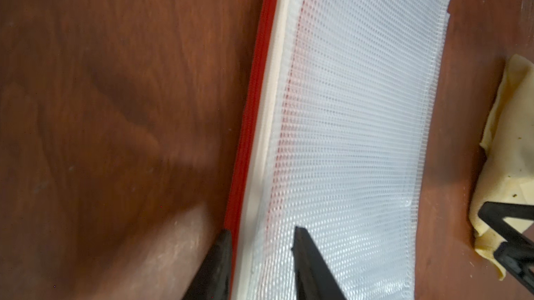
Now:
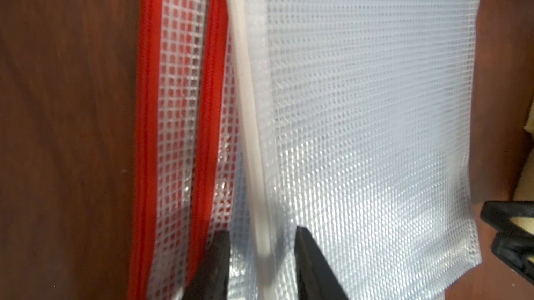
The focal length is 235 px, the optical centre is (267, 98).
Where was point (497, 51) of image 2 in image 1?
[462, 82]
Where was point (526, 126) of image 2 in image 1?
[481, 143]
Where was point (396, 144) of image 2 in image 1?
[393, 140]
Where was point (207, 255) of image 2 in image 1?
on the gripper
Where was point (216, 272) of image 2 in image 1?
on the gripper
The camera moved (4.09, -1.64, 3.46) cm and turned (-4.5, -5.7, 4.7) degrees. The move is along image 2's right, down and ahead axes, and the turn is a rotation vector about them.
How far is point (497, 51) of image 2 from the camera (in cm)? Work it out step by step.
In image 1: (462, 82)
Lens distortion: small
With the camera's turn undone = (462, 82) rotated by (4.5, 5.7, -4.7) degrees = (505, 42)
Parallax in y = 42 - 51 = -9 px, too small to triangulate
Estimated depth ≈ 18.2 cm
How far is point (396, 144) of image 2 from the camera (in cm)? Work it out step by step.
In image 1: (393, 140)
Lens distortion: small
With the camera's turn undone = (393, 140) rotated by (4.5, 5.7, -4.7) degrees = (426, 111)
Parallax in y = 111 - 144 = -33 px
Pixels from centre = 111 - 98 = 13 px
Depth = (focal length · move down - pixels from centre · move ahead) / parallax = (235 · (-1.64) - 13 · 3.46) / (-33) = (-385.4 - 44.98) / (-33) = -430.38 / (-33) = 13.0 cm
